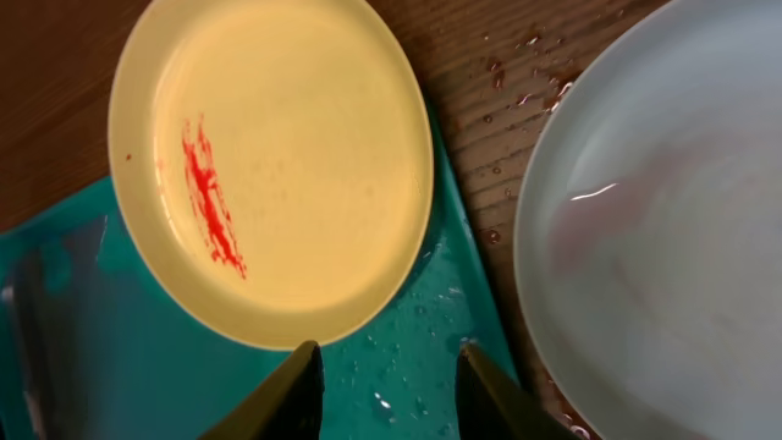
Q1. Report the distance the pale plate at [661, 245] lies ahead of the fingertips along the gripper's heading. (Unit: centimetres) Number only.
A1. 5.9

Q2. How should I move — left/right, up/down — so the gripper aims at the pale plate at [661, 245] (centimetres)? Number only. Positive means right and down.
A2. [10.2, -0.1]

